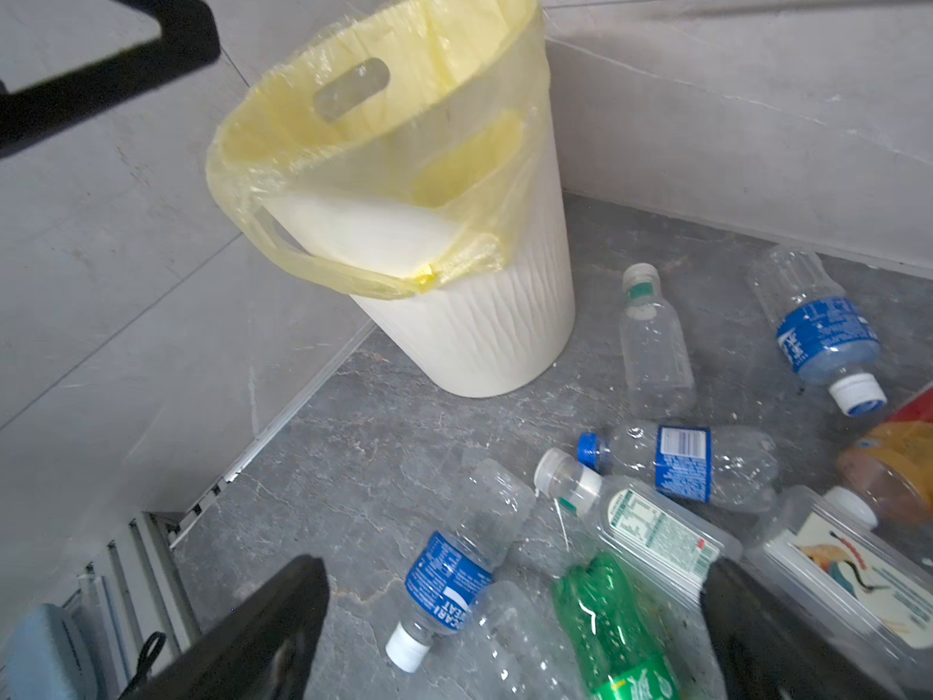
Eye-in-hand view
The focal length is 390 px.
Can you confirm the jaws are lined up with the bin at pixel x=493, y=339 to within 1 inch?
A. No
B. Yes
A

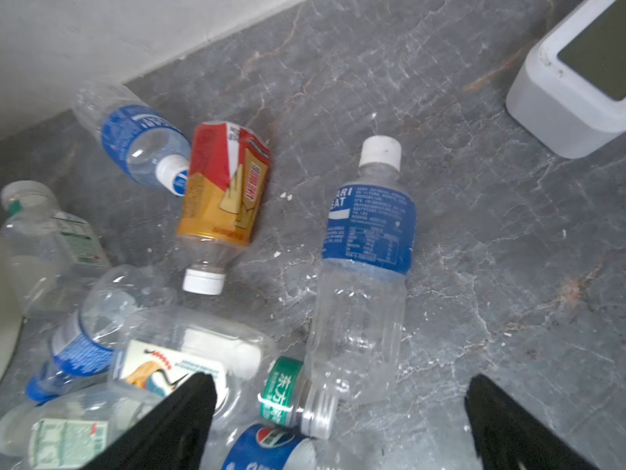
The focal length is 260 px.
Can you confirm the jaws are lined up with the blue-labelled bottle at pixel x=367, y=261 to within 2 inches?
A. Yes
B. No
A

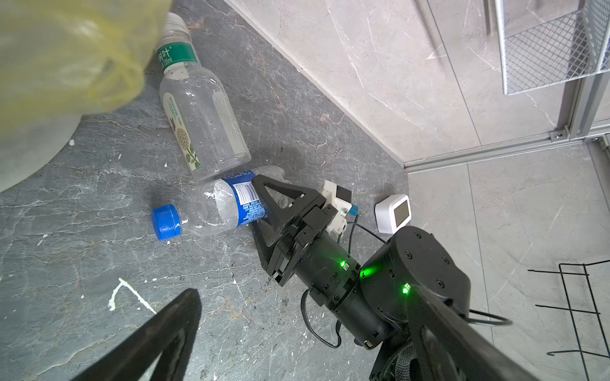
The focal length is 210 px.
Can you confirm the jaws are lined up with the blue-labelled bottle at pixel x=211, y=211 to within 2 inches?
A. No
B. Yes
A

